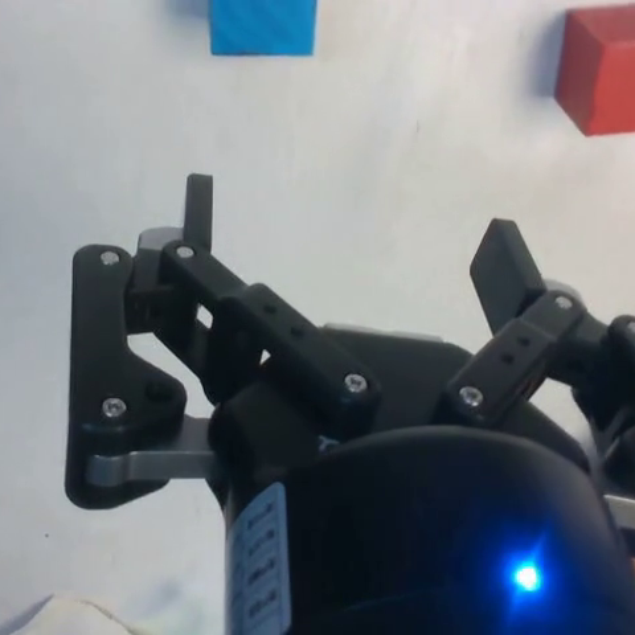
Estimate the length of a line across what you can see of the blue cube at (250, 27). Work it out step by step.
Real size ≈ 4.8 cm
Edges: (211, 27), (315, 27)
Size in the image = 315 − 211 = 104 px
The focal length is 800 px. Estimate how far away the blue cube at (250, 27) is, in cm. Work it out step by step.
Distance = focal length × real size / size in the image = 800 × 4.8 / 104 = 36.9 cm
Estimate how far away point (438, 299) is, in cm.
54.9
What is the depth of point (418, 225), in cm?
50.9
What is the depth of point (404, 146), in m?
0.473
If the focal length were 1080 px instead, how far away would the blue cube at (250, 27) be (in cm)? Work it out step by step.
Distance = focal length × real size / size in the image = 1080 × 4.8 / 104 = 49.8 cm
